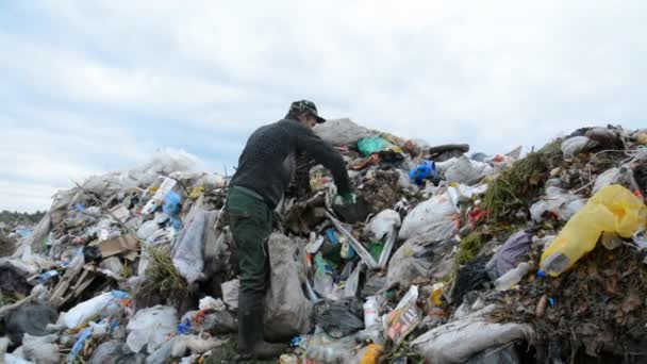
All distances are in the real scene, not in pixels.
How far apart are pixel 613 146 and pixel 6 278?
20.1ft

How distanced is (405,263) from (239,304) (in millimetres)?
1210

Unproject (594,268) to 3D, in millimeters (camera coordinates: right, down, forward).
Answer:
(1303, 417, 2209)

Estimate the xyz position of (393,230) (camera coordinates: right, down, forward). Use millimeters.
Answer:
(586, 407, 3859)

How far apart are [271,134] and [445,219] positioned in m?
1.56

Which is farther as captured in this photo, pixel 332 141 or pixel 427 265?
pixel 332 141

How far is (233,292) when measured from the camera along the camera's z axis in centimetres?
361

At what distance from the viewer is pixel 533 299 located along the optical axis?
88.7 inches

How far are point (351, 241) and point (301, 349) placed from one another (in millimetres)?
1082

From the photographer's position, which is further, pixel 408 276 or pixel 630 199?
pixel 408 276

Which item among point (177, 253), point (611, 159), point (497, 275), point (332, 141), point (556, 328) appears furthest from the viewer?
point (332, 141)

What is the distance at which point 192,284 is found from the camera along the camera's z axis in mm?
3879

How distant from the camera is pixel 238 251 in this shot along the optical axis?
325 centimetres

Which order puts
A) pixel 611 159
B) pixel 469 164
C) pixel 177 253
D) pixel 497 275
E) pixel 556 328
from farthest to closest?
pixel 469 164 > pixel 177 253 > pixel 611 159 > pixel 497 275 > pixel 556 328

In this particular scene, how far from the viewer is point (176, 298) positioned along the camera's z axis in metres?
4.00

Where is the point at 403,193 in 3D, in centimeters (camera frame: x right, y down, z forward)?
(80, 11, 455)

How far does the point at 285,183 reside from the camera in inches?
136

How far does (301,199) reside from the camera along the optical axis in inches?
165

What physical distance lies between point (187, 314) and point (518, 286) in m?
2.61

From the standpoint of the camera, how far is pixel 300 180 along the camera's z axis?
14.2 feet

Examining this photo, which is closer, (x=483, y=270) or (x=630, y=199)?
(x=630, y=199)

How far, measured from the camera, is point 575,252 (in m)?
2.21

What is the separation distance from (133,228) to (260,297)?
3600 millimetres
